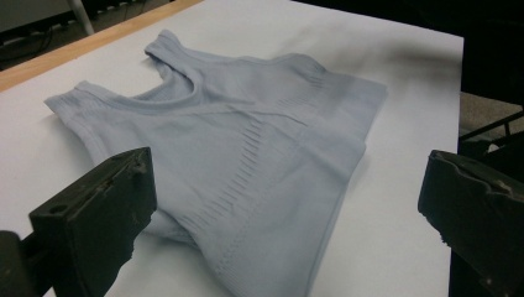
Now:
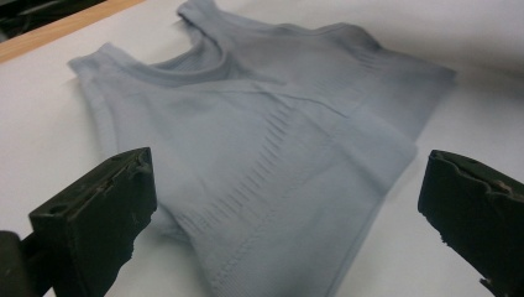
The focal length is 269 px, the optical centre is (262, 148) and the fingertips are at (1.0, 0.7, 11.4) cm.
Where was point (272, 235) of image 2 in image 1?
[261, 225]
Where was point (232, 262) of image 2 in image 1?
[232, 250]
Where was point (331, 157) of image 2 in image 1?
[300, 158]
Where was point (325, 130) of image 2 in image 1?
[292, 137]
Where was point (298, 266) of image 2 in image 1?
[286, 248]
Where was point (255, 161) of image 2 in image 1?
[237, 167]
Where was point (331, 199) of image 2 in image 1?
[305, 192]
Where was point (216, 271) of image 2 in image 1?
[219, 259]
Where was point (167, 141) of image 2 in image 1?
[158, 159]
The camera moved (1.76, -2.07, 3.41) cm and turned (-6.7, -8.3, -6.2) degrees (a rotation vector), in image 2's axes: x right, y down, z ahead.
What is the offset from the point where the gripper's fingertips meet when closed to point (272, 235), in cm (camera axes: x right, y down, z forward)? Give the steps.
Same point in image 1: (261, 225)
Lens distortion: small
Without the rotation = (261, 225) rotated by (6.7, 8.3, 6.2) degrees = (293, 194)
Shift in y = 194 - 235 = -41 px
Pixels from centre = 194 - 148 = 46 px
Depth = (focal length · move down - pixels from centre · move ahead) / shift = (269 · (-2.07) - 46 · 3.41) / (-41) = (-556.83 - 156.86) / (-41) = -713.69 / (-41) = 17.4 cm
Right of the camera = (x - centre x) · depth / focal length = (272 - 262) · 17.4 / 269 = 0.6 cm
Down from the camera = (y - centre y) · depth / focal length = (235 - 148) · 17.4 / 269 = 5.6 cm
From the fingertips = (right, down, depth) - fingertips = (0.6, 5.6, 17.4) - (1.0, 0.7, 11.4) = (-0.4, 4.9, 6.0) cm
Would closing now pinch that exact spot? no
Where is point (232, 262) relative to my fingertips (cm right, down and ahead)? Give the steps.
Same point in image 1: (232, 250)
Lens distortion: small
Without the rotation = (232, 250) rotated by (6.7, 8.3, 6.2) degrees = (263, 213)
Shift in y = 213 - 262 = -49 px
Pixels from centre = 213 - 148 = 65 px
Depth = (focal length · move down - pixels from centre · move ahead) / shift = (269 · (-2.07) - 65 · 3.41) / (-49) = (-556.83 - 221.65) / (-49) = -778.48 / (-49) = 15.9 cm
Right of the camera = (x - centre x) · depth / focal length = (232 - 262) · 15.9 / 269 = -1.8 cm
Down from the camera = (y - centre y) · depth / focal length = (262 - 148) · 15.9 / 269 = 6.7 cm
From the fingertips = (right, down, depth) - fingertips = (-1.8, 6.7, 15.9) - (1.0, 0.7, 11.4) = (-2.8, 6.0, 4.5) cm
Would closing now pinch that exact spot? no
